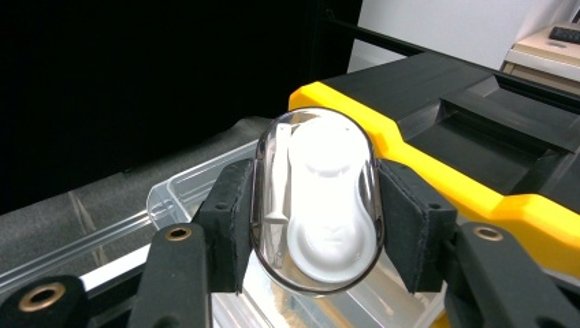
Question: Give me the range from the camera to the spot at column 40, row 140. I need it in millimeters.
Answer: 1058 mm.

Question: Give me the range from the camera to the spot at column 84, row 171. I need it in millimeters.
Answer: 1220 mm.

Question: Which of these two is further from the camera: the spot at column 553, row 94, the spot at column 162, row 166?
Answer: The spot at column 162, row 166.

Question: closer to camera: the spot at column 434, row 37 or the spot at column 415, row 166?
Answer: The spot at column 415, row 166.

